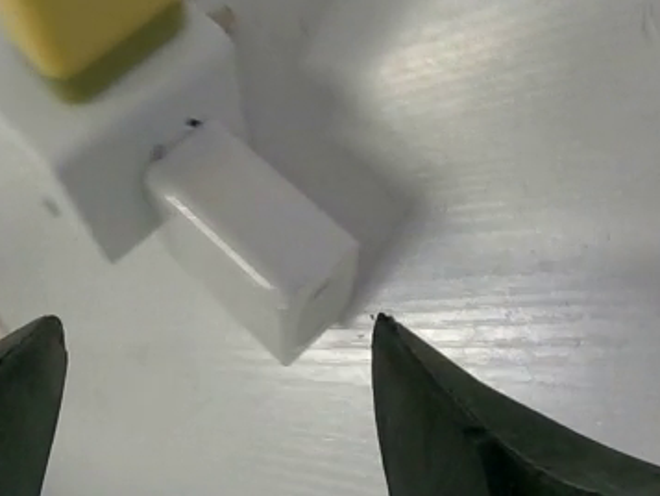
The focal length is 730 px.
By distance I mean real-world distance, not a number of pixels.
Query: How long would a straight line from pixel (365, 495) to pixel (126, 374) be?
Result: Best guess: 11.1 cm.
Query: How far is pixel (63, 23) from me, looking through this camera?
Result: The camera is 15.0 cm from pixel (63, 23).
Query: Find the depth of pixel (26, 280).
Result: Approximately 31.3 cm.
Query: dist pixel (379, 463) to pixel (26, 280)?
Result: I get 17.8 cm.
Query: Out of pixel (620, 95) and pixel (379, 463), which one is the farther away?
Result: The farther one is pixel (379, 463).
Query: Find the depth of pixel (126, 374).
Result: The depth is 29.2 cm.
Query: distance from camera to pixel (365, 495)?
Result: I'd estimate 24.4 cm.
